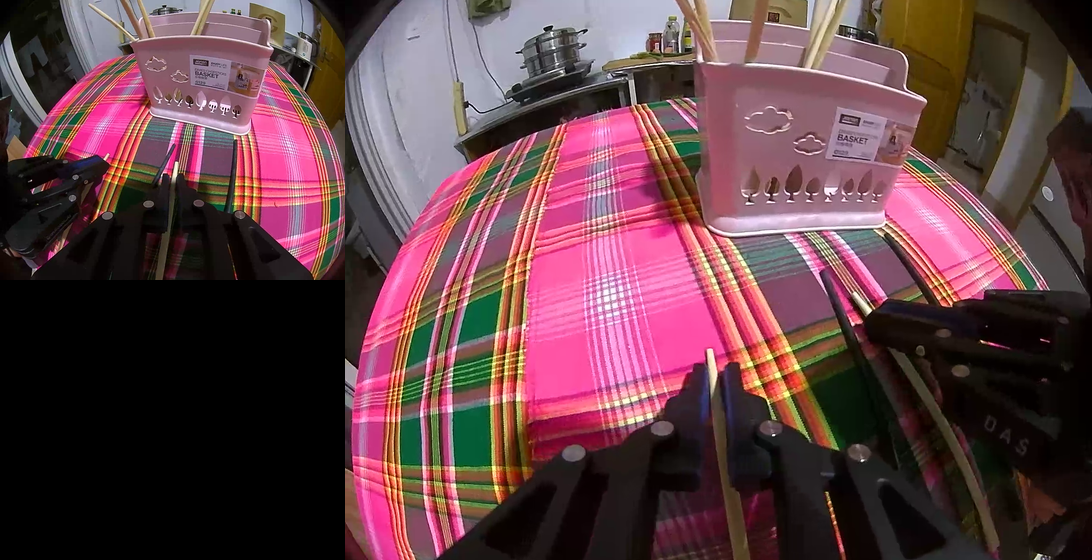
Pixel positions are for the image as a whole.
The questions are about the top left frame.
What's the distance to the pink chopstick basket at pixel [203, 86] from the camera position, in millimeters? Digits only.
124
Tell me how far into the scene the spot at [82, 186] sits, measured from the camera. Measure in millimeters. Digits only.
105
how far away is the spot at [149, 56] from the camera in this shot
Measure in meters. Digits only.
0.115
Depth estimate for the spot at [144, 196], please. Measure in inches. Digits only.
4.9
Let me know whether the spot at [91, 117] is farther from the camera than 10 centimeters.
yes
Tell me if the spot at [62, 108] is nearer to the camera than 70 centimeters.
yes
